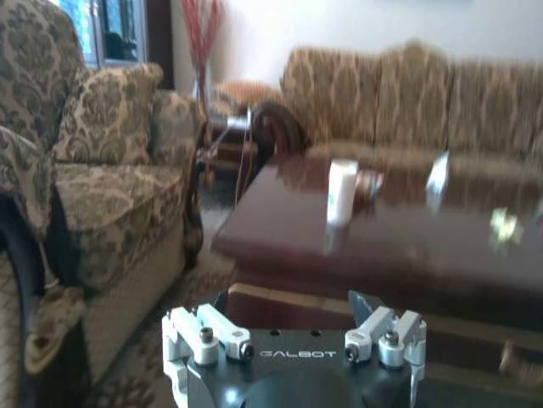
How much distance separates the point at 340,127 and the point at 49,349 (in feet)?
6.46

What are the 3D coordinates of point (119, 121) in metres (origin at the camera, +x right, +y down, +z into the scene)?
(-0.672, -0.273, 1.171)

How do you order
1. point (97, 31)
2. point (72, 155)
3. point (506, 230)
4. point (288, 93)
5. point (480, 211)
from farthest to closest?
point (97, 31), point (288, 93), point (72, 155), point (480, 211), point (506, 230)

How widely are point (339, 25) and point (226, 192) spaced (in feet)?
4.75

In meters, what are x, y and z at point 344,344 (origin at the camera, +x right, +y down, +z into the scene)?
(0.033, 0.049, 0.132)

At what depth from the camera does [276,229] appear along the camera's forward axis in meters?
0.61

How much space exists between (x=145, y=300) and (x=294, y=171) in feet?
2.28

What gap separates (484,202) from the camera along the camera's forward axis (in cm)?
84.7

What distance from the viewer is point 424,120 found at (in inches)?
81.15

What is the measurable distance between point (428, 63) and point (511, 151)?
75.0 centimetres

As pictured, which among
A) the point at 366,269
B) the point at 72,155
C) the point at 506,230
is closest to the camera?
the point at 366,269

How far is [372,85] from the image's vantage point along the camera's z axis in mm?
2122

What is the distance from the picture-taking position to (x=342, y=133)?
7.068ft

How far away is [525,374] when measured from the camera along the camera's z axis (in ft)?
1.81

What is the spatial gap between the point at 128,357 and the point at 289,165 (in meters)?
0.81

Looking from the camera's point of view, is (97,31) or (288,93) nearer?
(288,93)

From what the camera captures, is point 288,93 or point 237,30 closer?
point 288,93

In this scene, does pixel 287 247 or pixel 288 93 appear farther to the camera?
pixel 288 93

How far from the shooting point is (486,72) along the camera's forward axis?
1.97 meters

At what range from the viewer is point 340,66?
84.41 inches

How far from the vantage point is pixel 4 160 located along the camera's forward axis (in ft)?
1.61

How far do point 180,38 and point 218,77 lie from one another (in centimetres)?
46.3

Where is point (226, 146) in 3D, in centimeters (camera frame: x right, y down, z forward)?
(-33.7, -31.1, 189.2)
